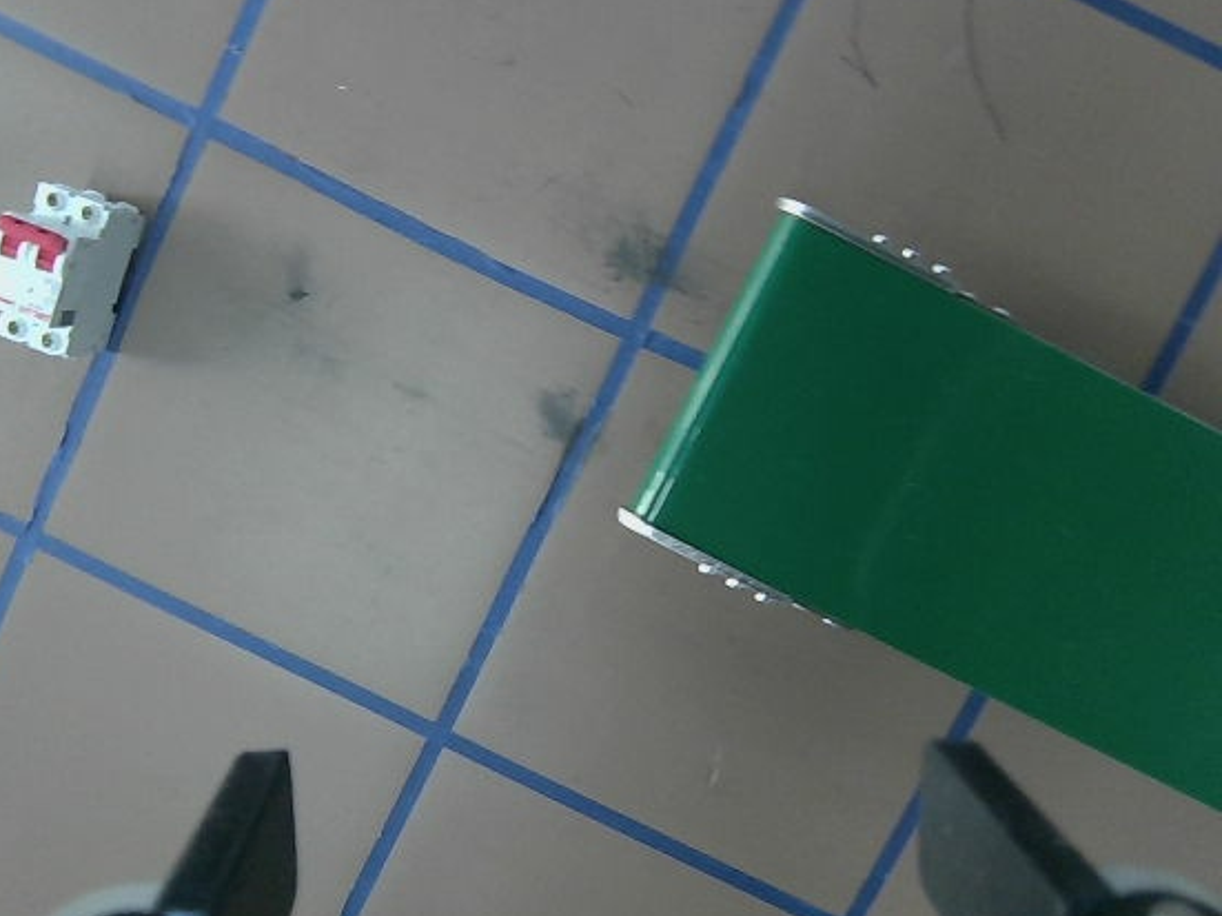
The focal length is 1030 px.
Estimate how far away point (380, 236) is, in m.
0.526
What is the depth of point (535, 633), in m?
0.543
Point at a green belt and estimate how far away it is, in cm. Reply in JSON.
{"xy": [956, 486], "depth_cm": 45.3}
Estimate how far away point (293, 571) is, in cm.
54.6
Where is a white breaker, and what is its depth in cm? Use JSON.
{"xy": [52, 271], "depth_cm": 46.6}
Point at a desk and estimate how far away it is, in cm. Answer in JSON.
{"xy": [378, 422], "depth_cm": 53.5}
